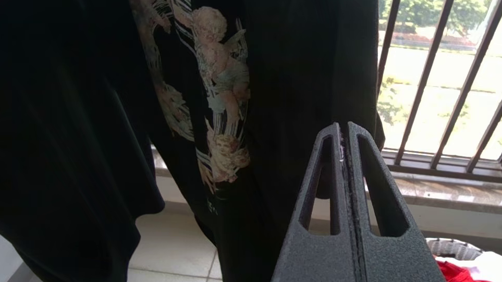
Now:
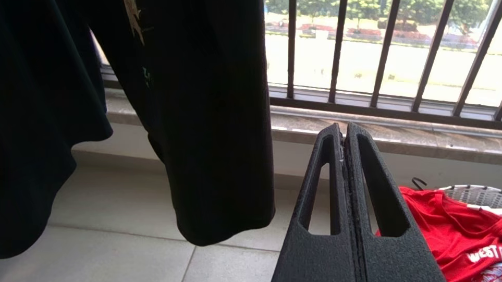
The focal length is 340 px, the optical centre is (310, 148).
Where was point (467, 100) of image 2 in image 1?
[445, 151]
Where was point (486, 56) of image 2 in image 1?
[457, 121]
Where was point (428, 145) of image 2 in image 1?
[408, 195]
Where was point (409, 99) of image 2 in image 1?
[393, 150]
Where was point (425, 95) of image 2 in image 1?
[407, 146]
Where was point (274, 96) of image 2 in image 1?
hidden
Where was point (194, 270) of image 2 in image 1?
out of view
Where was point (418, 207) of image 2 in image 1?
hidden
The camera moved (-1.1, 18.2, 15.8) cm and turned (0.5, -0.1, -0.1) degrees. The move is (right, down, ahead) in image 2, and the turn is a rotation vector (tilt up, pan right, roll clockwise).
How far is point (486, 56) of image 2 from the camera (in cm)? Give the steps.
In image 1: (457, 121)
Lens distortion: small
Corrected for the turn = (457, 121) rotated by (-0.5, 0.1, 0.1) degrees = (458, 124)
Disparity in y = 124 − 56 = 68 px
Pixels from centre = 124 − 148 = -24 px
Depth = (focal length × move down − pixels from centre × move ahead) ÷ disparity = (340 × 18.2 − (-24) × 15.8) ÷ 68 = (6188 − (-379.2)) ÷ 68 = 6567.2 ÷ 68 = 96.6 cm
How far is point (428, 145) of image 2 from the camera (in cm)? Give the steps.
In image 1: (408, 195)
Lens distortion: small
Corrected for the turn = (408, 195) rotated by (-0.5, 0.1, 0.1) degrees = (409, 198)
Disparity in y = 198 − 145 = 53 px
Pixels from centre = 198 − 148 = 50 px
Depth = (focal length × move down − pixels from centre × move ahead) ÷ disparity = (340 × 18.2 − 50 × 15.8) ÷ 53 = (6188 − 790) ÷ 53 = 5398 ÷ 53 = 101.8 cm
